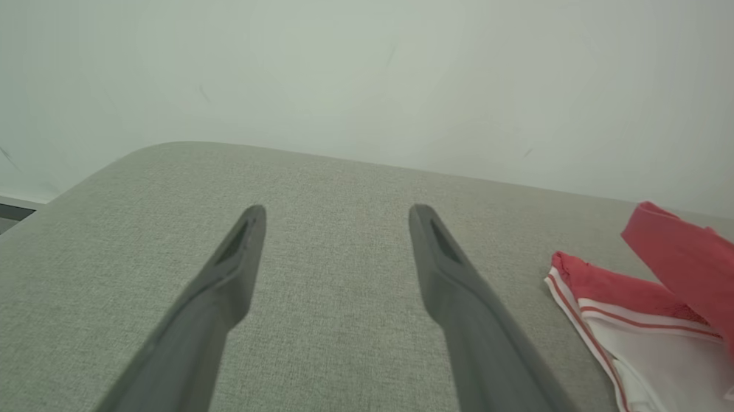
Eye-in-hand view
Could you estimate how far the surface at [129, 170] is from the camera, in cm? 39.8 cm
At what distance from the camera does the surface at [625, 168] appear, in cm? 66.4 cm
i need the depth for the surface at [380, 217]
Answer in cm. 35.1 cm
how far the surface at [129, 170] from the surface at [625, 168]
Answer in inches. 31.0 in
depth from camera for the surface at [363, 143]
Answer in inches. 25.9 in
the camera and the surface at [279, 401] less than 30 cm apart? Yes
